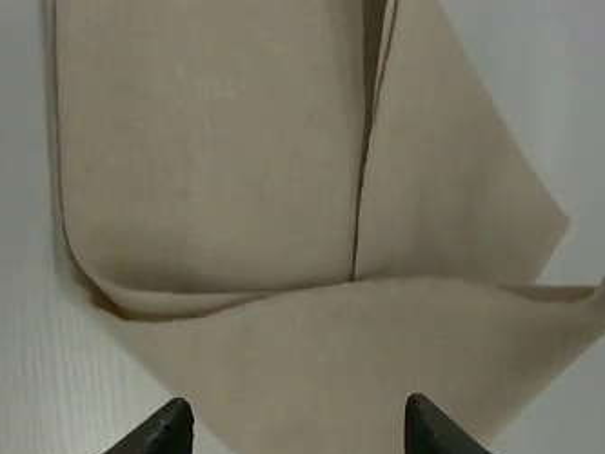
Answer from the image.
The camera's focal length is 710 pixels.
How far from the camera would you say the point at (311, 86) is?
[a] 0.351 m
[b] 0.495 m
a
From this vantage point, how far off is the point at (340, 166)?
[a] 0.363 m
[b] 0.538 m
a
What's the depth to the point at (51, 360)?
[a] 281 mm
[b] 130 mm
a
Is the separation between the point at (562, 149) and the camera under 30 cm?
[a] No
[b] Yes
a
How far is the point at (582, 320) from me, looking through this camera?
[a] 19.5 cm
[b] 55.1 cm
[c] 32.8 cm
c
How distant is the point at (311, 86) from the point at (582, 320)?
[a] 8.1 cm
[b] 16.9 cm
b
